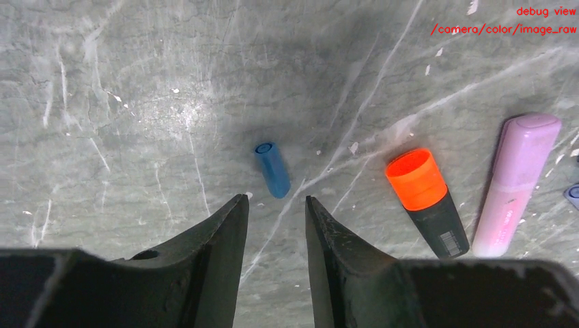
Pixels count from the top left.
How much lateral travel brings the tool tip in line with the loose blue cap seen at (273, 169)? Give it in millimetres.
2 millimeters left
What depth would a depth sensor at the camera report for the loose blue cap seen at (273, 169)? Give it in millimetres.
156 millimeters
